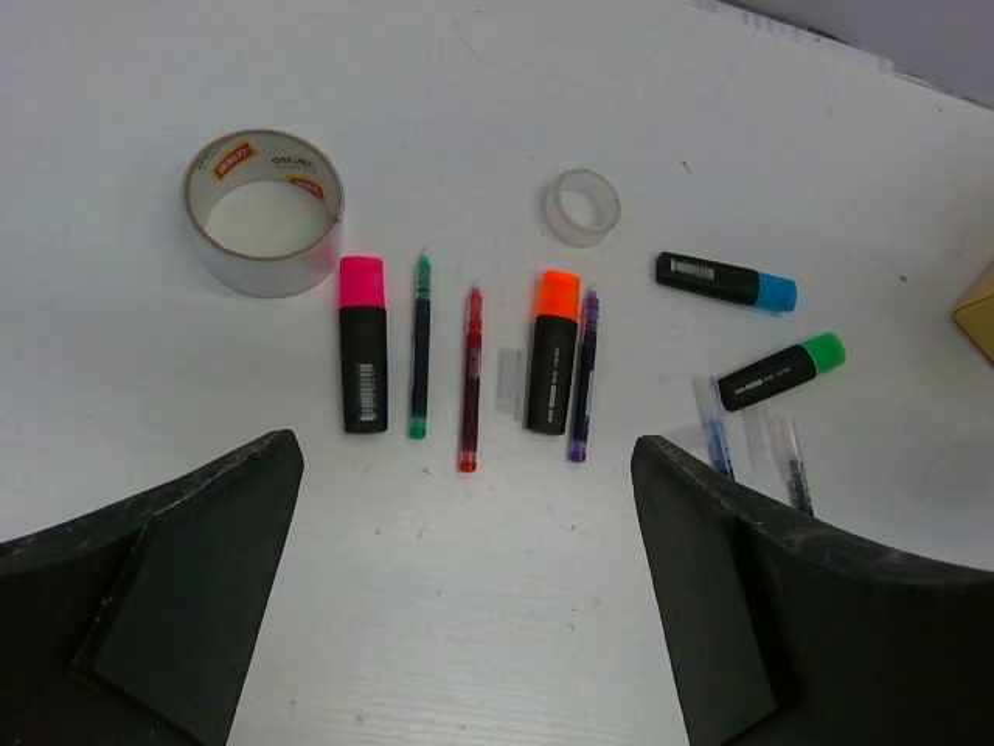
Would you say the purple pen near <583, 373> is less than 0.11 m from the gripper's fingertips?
No.
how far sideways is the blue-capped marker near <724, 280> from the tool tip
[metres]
Right: 0.171 m.
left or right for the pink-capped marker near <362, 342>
Left.
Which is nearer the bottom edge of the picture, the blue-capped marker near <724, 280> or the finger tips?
The finger tips.
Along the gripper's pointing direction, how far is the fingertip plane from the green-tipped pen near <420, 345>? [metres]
0.164 m.
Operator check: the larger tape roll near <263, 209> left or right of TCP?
Left.
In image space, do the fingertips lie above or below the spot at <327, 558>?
Above.
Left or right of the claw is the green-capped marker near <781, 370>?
Right.
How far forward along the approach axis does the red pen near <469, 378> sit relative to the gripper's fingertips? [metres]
0.151 m.
